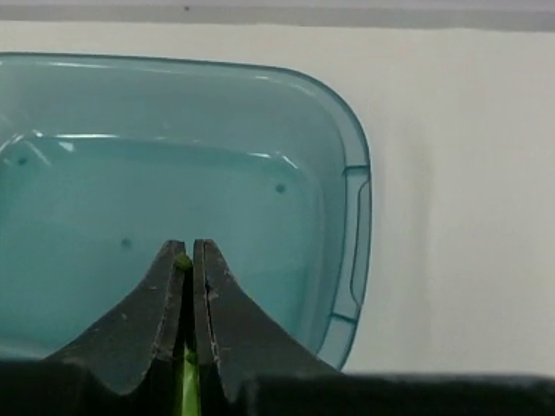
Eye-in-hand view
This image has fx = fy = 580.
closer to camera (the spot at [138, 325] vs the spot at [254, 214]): The spot at [138, 325]
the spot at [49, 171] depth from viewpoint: 49.3 centimeters
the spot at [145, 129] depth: 49.1 centimeters
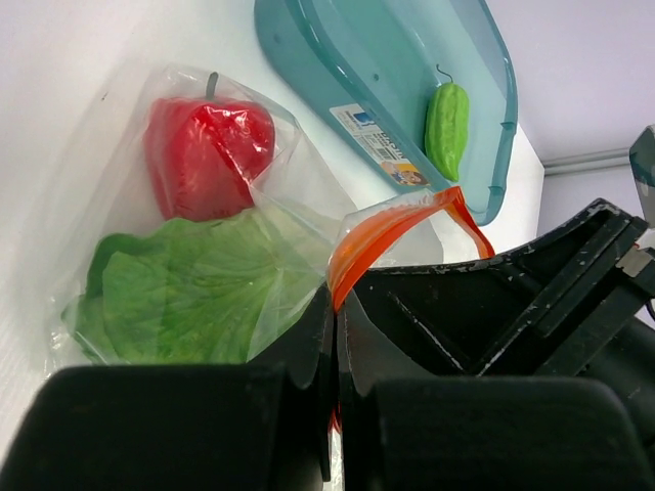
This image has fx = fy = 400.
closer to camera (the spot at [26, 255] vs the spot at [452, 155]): The spot at [26, 255]
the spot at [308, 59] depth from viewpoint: 29.0 centimeters
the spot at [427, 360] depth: 15.8 centimeters
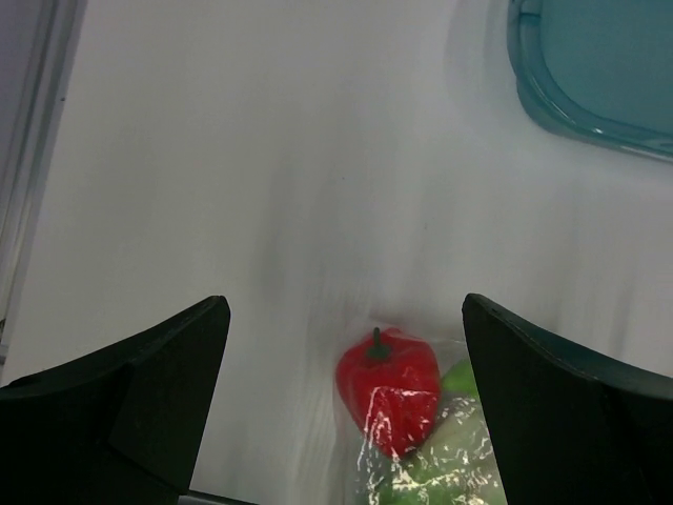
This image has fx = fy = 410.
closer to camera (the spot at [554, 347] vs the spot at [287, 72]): The spot at [554, 347]
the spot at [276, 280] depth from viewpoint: 36.8 centimeters
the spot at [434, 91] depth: 37.3 centimeters
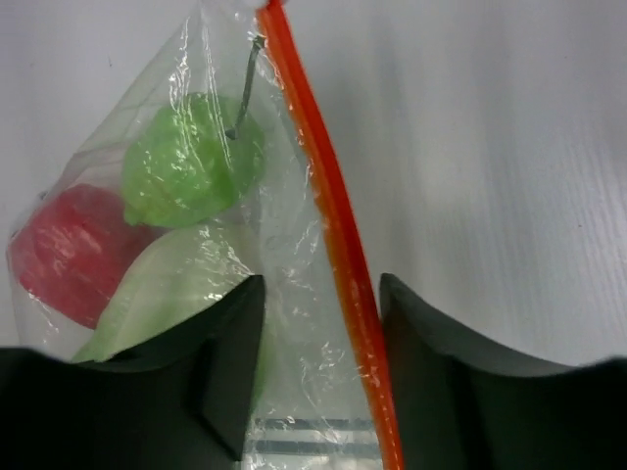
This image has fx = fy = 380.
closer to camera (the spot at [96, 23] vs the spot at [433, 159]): The spot at [433, 159]
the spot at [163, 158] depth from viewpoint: 16.6 centimeters
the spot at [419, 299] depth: 11.5 centimeters
